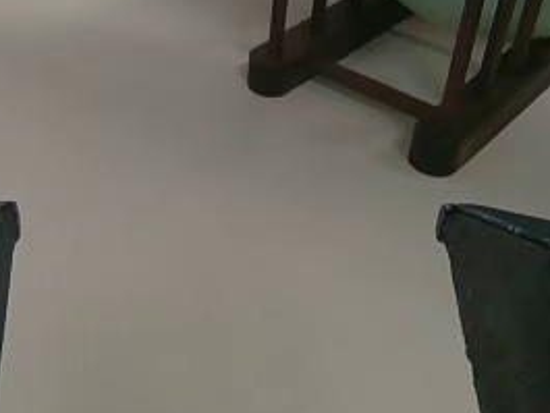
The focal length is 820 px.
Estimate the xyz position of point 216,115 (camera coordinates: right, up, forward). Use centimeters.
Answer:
(-2.9, 4.4, 39.9)

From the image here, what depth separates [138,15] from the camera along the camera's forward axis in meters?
0.469

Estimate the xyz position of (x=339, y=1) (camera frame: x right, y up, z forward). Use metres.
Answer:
(0.035, 0.116, 0.465)

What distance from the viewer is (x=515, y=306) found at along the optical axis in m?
0.090

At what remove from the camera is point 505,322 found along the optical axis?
0.092 metres

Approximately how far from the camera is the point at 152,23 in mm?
464

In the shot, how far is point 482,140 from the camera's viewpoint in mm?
392

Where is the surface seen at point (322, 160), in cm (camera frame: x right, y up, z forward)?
(2.0, 2.1, 37.8)

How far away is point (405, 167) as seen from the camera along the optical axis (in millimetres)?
380

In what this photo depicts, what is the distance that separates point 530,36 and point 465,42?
80 millimetres

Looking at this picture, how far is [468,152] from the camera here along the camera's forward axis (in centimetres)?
38.2

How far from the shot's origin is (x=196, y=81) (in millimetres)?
419

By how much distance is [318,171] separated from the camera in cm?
37.0
